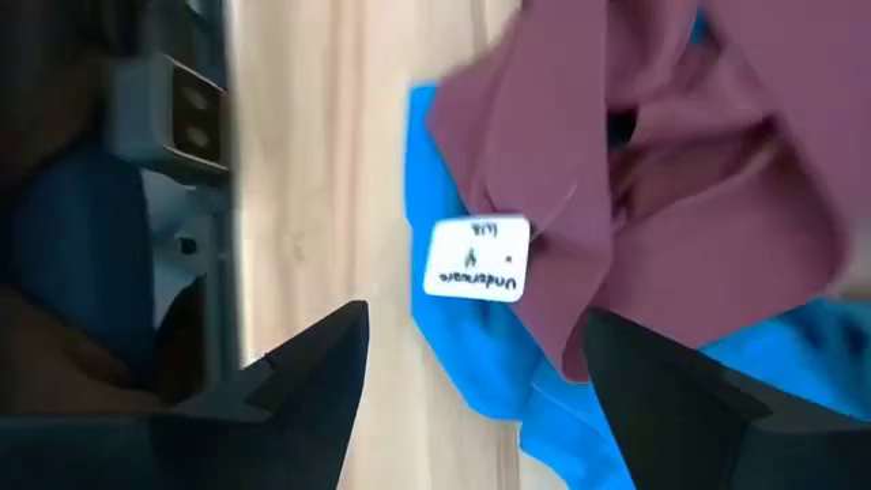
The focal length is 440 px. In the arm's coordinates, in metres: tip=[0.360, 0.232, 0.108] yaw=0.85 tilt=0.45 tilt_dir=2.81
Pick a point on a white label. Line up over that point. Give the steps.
White label: pixel (477, 257)
Spot straight below the gripper: (494, 304)
Error right in the picture ≈ -0.008 m
Error up in the picture ≈ 0.018 m
Picture right, in the arm's axes = (cos(yaw), sin(yaw)) = (cos(0.85), sin(0.85)) = (0.660, 0.751)
Picture up, in the arm's axes = (-sin(yaw), cos(yaw)) = (-0.751, 0.660)
Move = error right × picture right + error up × picture up = -0.008 × (0.660, 0.751) + 0.018 × (-0.751, 0.660) = (-0.019, 0.006) m
Goal = tip + move = (0.360, 0.232) + (-0.019, 0.006) = (0.341, 0.238) m
Length of the move = √((-0.019)² + 0.006²) = 0.01992 m
Lined up already (within 0.02 m)? 0.01992 < 0.02, so yes
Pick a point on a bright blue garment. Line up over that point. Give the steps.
Bright blue garment: pixel (477, 368)
Spot straight below the gripper: (494, 304)
Error right in the picture ≈ -0.010 m
Error up in the picture ≈ -0.031 m
Picture right, in the arm's axes = (cos(yaw), sin(yaw)) = (cos(0.85), sin(0.85)) = (0.660, 0.751)
Picture up, in the arm's axes = (-sin(yaw), cos(yaw)) = (-0.751, 0.660)
Move = error right × picture right + error up × picture up = -0.010 × (0.660, 0.751) + (-0.031) × (-0.751, 0.660) = (0.017, -0.028) m
Goal = tip + move = (0.360, 0.232) + (0.017, -0.028) = (0.377, 0.204) m
Length of the move = √(0.017² + (-0.028)²) = 0.033 m
Lined up already (within 0.02 m)? 0.033 ≥ 0.02, so no
